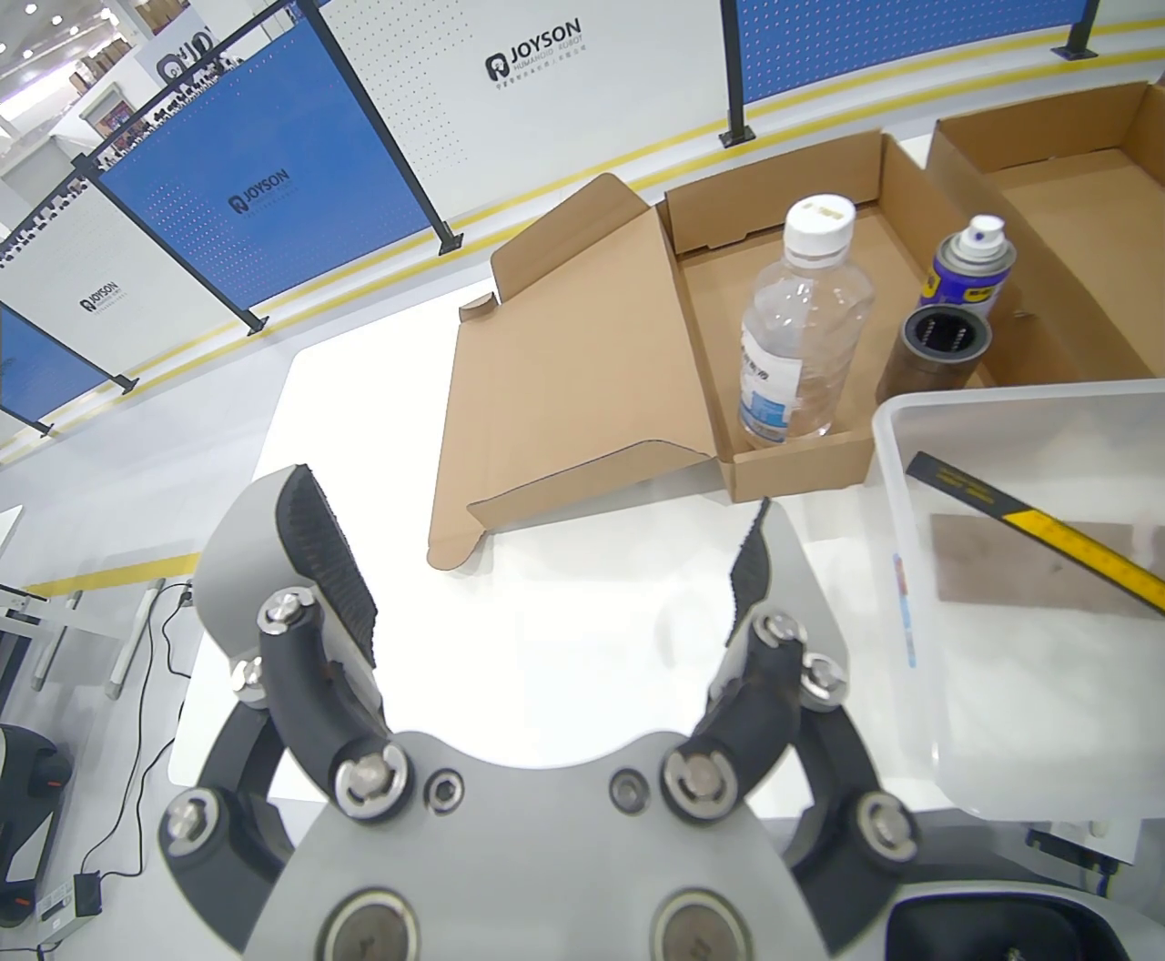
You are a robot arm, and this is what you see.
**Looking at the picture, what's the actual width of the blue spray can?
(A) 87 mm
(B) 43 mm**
B

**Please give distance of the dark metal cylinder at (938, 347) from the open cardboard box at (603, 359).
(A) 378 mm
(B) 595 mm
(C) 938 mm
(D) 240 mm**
D

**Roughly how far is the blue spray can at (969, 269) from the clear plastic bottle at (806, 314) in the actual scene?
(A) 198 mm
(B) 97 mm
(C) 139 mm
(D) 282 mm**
C

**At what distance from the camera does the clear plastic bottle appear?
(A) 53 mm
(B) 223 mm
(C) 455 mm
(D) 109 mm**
B

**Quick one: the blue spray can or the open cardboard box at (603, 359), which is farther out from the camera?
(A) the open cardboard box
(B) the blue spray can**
A

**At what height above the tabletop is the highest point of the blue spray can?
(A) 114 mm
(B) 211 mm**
A

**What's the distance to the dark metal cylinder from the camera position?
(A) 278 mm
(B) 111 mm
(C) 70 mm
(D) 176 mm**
A

